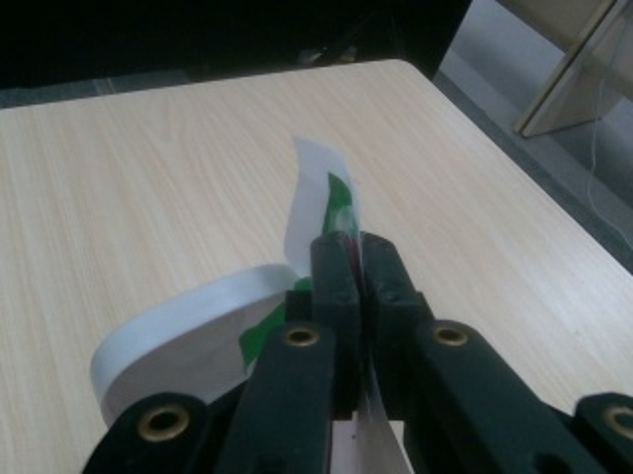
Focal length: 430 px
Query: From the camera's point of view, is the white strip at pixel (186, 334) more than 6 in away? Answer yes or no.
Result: No.
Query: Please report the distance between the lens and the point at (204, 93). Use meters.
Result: 0.458 m.
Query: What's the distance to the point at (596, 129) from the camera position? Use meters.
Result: 1.807 m.
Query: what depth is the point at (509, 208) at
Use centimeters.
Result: 44.7 cm.
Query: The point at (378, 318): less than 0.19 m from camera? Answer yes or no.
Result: Yes.
